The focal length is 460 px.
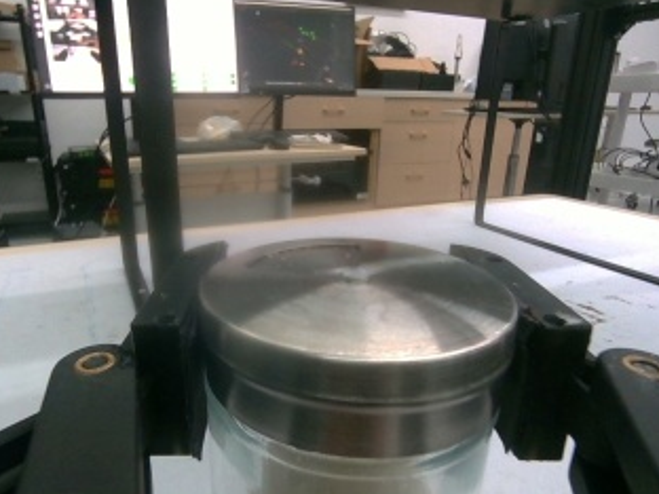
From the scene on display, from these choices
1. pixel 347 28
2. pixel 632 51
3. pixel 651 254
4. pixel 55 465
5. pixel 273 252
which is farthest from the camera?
pixel 632 51

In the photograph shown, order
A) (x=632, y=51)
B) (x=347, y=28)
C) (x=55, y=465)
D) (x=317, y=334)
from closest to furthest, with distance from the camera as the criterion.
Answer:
(x=55, y=465), (x=317, y=334), (x=347, y=28), (x=632, y=51)

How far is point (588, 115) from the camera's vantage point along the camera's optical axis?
135.2 centimetres

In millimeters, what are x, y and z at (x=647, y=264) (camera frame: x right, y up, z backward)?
(261, -15, -400)

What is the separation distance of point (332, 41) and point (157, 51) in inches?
66.92

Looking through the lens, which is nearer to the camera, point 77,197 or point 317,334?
point 317,334

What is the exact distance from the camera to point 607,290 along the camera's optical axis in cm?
34.3

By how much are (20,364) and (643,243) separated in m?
0.518

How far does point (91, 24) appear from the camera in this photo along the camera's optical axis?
127.0 centimetres

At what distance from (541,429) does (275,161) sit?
1294 mm

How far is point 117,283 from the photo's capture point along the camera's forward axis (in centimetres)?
31.7

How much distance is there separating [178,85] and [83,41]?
29.2 centimetres

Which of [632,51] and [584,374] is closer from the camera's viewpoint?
[584,374]

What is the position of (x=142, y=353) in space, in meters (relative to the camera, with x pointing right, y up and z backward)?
(-0.029, -0.017, -0.069)

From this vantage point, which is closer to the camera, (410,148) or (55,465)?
(55,465)

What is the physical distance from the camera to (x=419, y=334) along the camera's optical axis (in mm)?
71

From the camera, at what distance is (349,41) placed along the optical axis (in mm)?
1714

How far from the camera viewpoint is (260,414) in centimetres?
7.0

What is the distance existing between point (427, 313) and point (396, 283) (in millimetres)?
12

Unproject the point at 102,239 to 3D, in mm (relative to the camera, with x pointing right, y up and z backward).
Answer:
(-209, 7, -406)

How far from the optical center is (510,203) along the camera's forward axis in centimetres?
60.8

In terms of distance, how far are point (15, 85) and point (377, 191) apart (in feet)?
7.037

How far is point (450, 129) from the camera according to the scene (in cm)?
311.1
